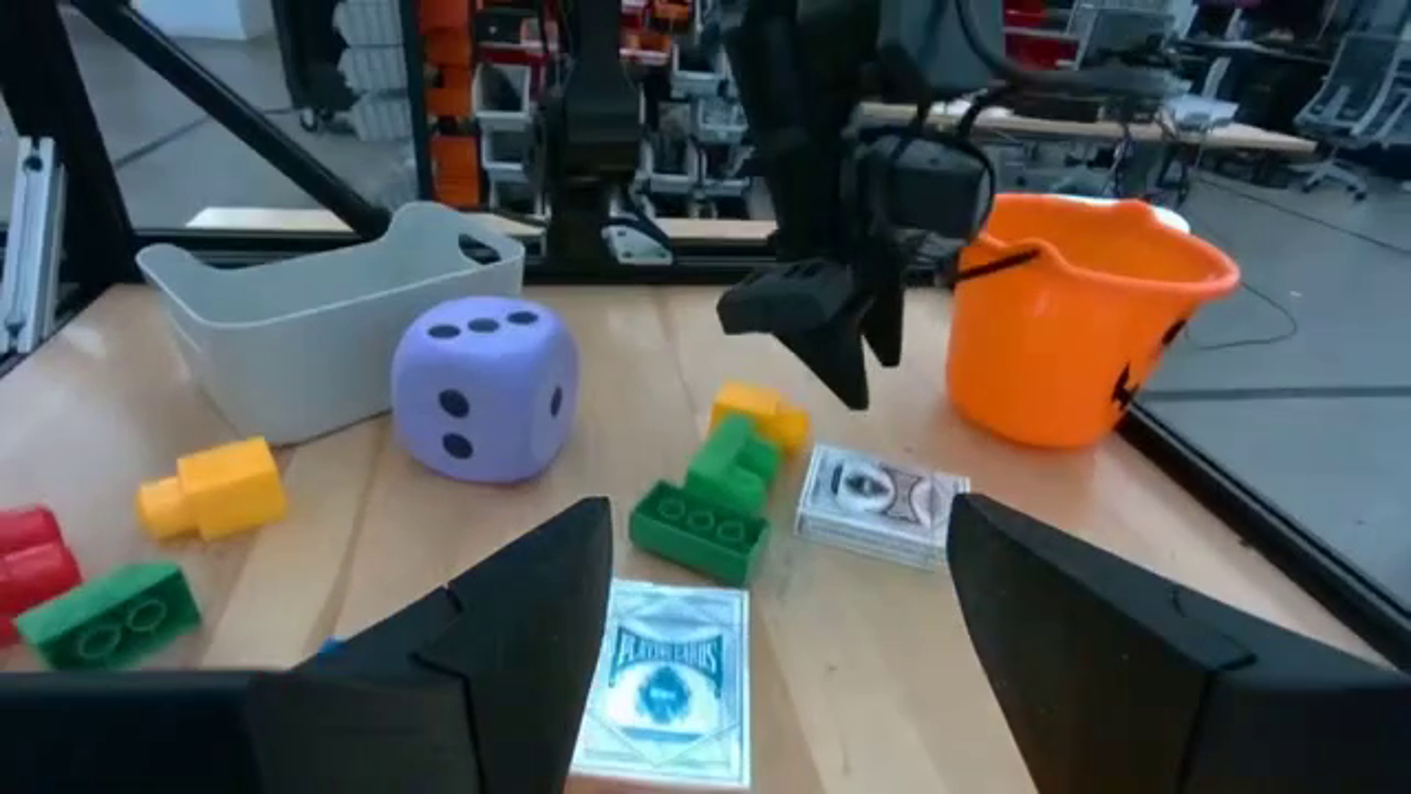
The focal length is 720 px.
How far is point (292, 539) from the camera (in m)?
0.34
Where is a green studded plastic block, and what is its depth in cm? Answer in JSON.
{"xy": [697, 532], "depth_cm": 34.8}
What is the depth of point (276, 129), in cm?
52.3
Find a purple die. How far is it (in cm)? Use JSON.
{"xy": [488, 351], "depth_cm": 35.8}
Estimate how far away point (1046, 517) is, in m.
0.42
